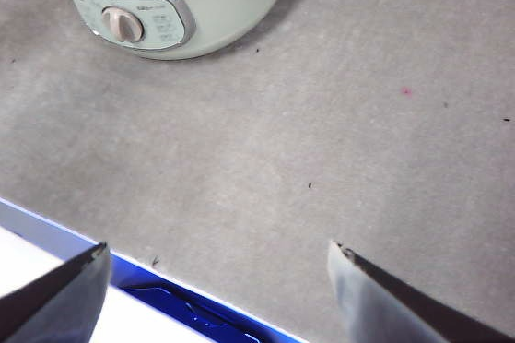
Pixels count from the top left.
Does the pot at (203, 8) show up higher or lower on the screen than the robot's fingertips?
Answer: In the image, the pot at (203, 8) appears higher than the robot's fingertips.
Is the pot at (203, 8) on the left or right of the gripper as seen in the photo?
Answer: left
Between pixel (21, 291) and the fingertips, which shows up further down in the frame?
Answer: Pixel (21, 291) is further down in the frame.
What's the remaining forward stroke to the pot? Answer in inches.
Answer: 11.4 in or so.
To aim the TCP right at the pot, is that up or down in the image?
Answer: Up, in its own frame.
